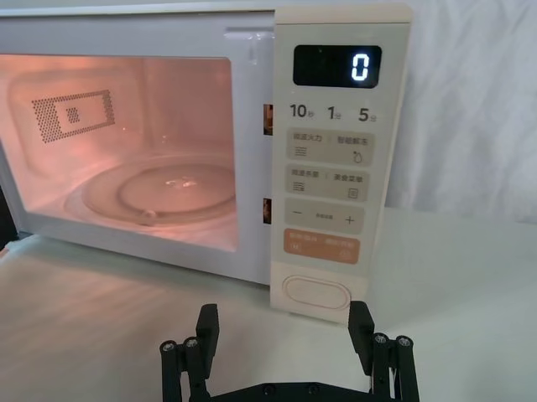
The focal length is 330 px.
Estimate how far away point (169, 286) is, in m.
0.342
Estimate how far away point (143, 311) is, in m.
0.309
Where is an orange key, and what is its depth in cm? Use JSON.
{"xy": [323, 246], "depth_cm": 25.5}
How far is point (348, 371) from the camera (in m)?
0.257
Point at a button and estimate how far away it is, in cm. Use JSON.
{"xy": [316, 291], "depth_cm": 27.6}
